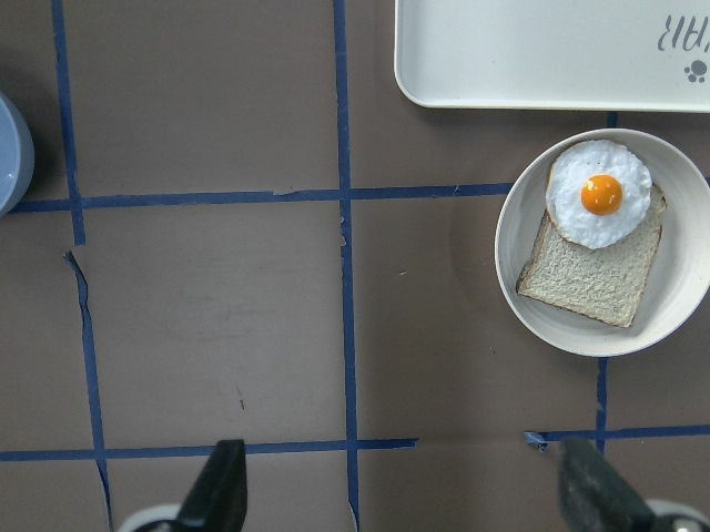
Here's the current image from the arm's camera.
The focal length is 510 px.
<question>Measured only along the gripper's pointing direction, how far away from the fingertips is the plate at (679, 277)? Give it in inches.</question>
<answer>12.4 in</answer>
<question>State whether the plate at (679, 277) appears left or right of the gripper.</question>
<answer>right</answer>
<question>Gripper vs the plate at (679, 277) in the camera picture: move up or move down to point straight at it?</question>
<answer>up</answer>
